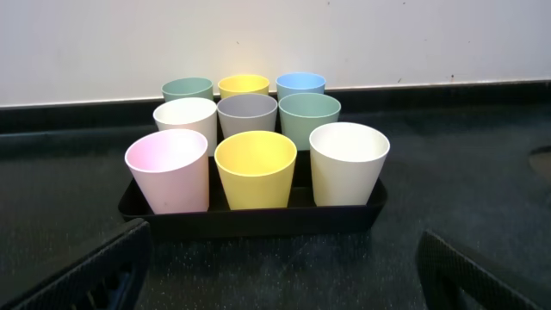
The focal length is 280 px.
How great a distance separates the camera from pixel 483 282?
68mm

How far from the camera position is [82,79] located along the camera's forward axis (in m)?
0.439

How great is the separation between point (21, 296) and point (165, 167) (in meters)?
0.253

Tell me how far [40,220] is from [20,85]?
262 millimetres

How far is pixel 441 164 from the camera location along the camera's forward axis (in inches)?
14.93

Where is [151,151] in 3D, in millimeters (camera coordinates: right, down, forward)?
(-121, -4, 287)

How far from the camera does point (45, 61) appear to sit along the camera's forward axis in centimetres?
42.0

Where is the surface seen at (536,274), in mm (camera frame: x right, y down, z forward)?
(237, 105, 246)

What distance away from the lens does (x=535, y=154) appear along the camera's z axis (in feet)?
1.305

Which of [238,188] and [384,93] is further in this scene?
[384,93]

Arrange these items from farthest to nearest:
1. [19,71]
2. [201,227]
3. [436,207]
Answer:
[19,71] > [436,207] > [201,227]

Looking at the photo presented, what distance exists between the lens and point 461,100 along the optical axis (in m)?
0.516

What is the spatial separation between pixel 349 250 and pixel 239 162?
0.140 meters

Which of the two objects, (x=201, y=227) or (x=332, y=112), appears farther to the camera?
(x=332, y=112)

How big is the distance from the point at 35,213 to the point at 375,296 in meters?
0.368

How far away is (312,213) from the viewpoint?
26.9cm

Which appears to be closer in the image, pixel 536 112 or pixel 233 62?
pixel 233 62

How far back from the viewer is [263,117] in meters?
0.332

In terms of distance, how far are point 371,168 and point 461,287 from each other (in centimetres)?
17.7

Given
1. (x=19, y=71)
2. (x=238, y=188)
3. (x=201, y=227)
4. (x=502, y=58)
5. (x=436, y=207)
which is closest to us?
(x=238, y=188)

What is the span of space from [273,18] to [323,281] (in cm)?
36.2

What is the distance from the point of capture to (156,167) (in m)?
0.294

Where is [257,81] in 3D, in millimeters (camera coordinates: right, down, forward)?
(-17, -113, 425)
